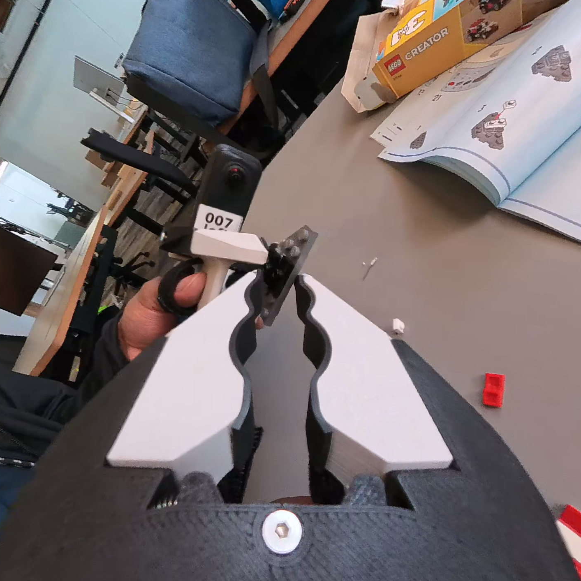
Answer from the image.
<question>How far into the scene is the red brick at pixel (494, 389), counting from the camera? Reply in plain English.</question>
<answer>From where the picture was taken, the red brick at pixel (494, 389) is about 17cm away.</answer>
<question>How far away from the viewer does the yellow set box at pixel (487, 4) sit? Reply in plain English.</question>
<answer>From the look of it, the yellow set box at pixel (487, 4) is 27cm from the camera.</answer>
<question>How far off is the point at (355, 69) from whoever took this picture? Reply in plain English.</question>
<answer>The point at (355, 69) is at a depth of 41cm.</answer>
<question>What's the depth to the instruction booklet at pixel (572, 132)? Reply in plain English.</question>
<answer>The instruction booklet at pixel (572, 132) lies at roughly 20cm from the camera.</answer>
